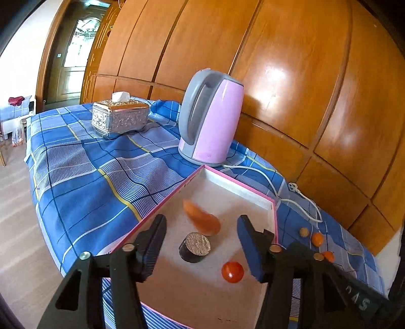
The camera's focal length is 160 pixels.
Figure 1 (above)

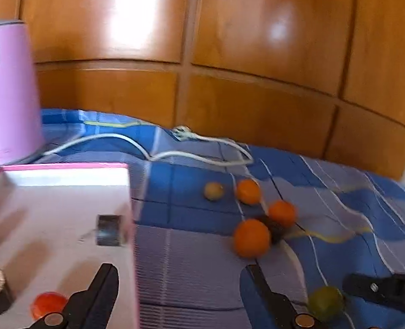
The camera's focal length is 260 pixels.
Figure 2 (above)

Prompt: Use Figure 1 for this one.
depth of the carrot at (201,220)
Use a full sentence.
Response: The z-distance from the camera to the carrot at (201,220) is 20 centimeters.

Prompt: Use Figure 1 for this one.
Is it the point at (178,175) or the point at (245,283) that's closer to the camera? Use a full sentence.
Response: Comparing how far the point at (178,175) and the point at (245,283) are from the camera, the nearer is the point at (245,283).

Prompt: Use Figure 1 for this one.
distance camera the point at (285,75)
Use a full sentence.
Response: The distance between the lens and the point at (285,75) is 40 centimeters.

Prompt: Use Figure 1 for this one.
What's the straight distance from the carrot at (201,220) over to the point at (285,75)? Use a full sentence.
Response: A straight line from the carrot at (201,220) to the point at (285,75) would be 54 centimeters long.

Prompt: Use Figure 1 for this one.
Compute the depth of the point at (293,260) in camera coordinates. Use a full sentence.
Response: The estimated depth of the point at (293,260) from the camera is 6 centimeters.

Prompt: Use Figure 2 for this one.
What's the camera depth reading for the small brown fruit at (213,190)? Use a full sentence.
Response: In camera coordinates, the small brown fruit at (213,190) has a depth of 34 centimeters.

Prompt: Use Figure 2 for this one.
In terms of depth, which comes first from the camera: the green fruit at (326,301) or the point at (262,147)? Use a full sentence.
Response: Measured from the camera, the closer of the green fruit at (326,301) and the point at (262,147) is the green fruit at (326,301).

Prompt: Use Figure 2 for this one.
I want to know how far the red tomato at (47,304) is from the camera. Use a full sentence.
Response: The image puts the red tomato at (47,304) at a depth of 13 centimeters.

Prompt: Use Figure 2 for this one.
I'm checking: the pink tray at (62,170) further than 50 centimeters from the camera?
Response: No

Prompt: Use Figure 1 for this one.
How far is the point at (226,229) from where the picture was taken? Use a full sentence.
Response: The point at (226,229) appears at a camera distance of 25 centimeters.

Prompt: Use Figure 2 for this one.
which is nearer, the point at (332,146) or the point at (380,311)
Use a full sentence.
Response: Of the two, the point at (332,146) and the point at (380,311), the one nearest the camera is the point at (380,311).

